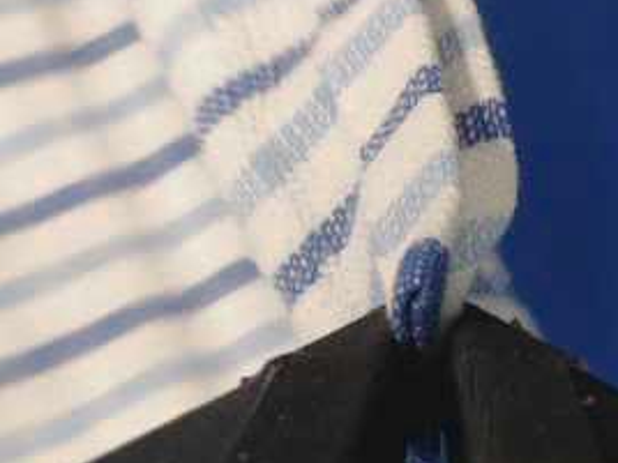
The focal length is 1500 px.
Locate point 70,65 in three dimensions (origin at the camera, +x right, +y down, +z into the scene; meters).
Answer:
(-0.044, -0.031, 0.285)

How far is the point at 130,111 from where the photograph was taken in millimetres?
280

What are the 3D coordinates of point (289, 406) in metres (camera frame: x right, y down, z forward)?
(-0.001, 0.013, 0.112)

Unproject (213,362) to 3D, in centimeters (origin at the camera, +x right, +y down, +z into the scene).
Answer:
(-1.6, 2.3, 26.0)

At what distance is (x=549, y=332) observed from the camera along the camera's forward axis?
0.26 meters

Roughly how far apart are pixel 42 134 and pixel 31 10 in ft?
0.09

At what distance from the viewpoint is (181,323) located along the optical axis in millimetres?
263

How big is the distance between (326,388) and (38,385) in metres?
0.15

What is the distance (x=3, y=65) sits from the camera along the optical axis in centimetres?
28.6

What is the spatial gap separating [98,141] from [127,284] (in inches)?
1.13

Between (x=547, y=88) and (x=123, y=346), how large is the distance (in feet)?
0.30

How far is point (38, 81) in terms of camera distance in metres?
0.28

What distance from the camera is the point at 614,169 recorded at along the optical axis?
269 millimetres

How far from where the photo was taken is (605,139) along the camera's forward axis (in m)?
0.27

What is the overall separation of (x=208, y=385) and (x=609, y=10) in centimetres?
10.3

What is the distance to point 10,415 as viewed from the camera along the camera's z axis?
26.0cm

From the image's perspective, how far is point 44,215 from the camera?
0.899 feet
